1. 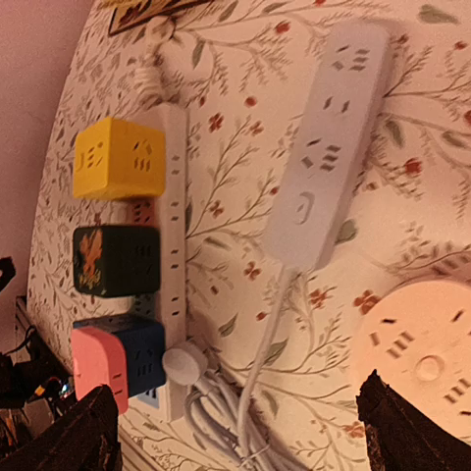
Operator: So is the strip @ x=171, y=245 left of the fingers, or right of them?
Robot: Left.
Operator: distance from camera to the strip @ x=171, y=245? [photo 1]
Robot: 28.8 cm.
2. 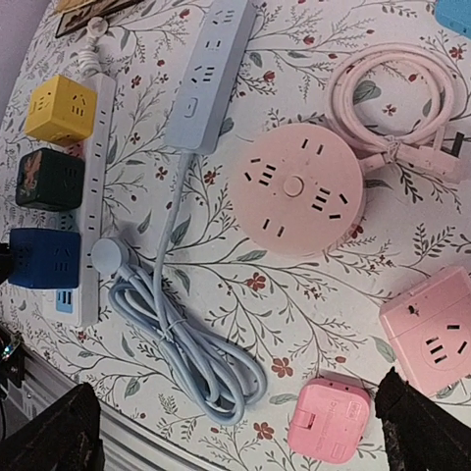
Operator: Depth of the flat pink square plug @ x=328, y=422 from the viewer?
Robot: 21.8 cm.
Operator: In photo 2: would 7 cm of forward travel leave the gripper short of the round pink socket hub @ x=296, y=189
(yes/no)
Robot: Yes.
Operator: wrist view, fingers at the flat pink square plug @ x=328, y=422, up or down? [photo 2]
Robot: Down.
